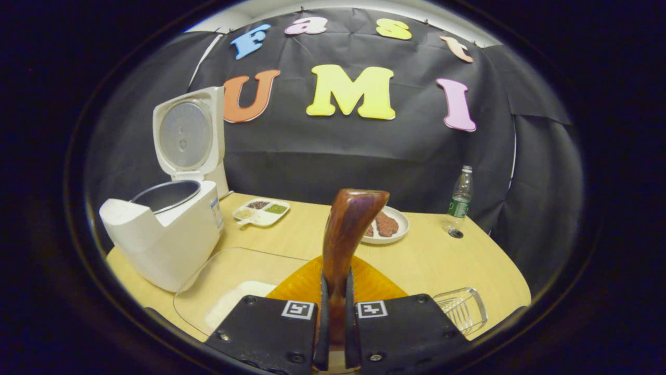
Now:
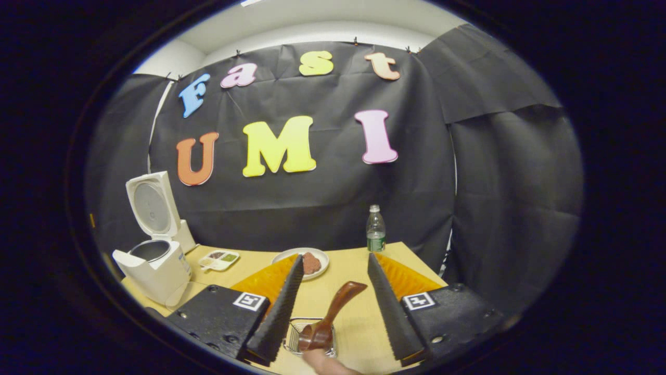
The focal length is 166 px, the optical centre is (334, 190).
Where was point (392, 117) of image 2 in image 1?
[470, 92]
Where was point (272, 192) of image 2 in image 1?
[339, 136]
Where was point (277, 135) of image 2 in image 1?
[352, 79]
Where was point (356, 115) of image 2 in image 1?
[438, 80]
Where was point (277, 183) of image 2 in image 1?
[346, 128]
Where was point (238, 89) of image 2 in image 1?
[307, 36]
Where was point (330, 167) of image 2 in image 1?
[409, 121]
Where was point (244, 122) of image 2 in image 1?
[314, 63]
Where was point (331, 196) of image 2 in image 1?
[407, 152]
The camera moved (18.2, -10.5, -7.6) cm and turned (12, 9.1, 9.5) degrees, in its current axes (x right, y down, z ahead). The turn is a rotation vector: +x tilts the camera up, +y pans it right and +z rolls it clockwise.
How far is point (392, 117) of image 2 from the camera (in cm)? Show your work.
Match in image 1: (470, 92)
Lens distortion: too large to triangulate
Depth by eye ≈ 72.5 cm
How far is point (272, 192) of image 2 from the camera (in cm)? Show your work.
Match in image 1: (339, 136)
Lens distortion: too large to triangulate
Depth by eye ≈ 71.1 cm
